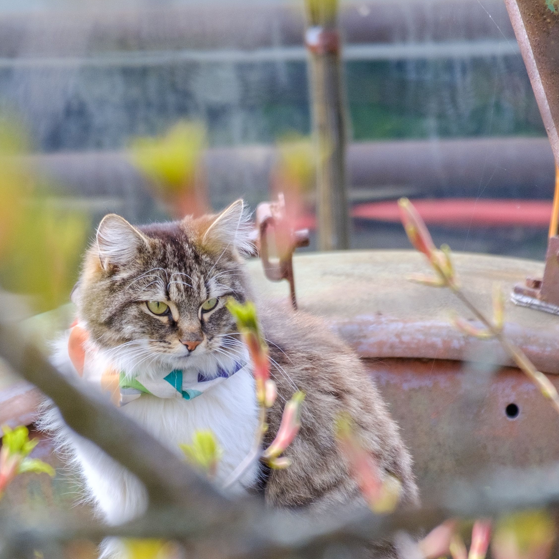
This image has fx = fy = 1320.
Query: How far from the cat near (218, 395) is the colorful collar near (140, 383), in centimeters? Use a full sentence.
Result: The estimated distance from the cat near (218, 395) to the colorful collar near (140, 383) is 6.4 centimeters.
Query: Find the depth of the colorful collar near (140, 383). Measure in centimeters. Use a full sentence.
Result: Looking through the camera, the colorful collar near (140, 383) is about 102.2 centimeters away.
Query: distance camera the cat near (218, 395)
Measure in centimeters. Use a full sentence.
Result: The camera sees the cat near (218, 395) at a depth of 103.9 centimeters.
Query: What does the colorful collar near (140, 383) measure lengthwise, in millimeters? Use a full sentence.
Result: At its longest, the colorful collar near (140, 383) measures roughly 131 millimeters.
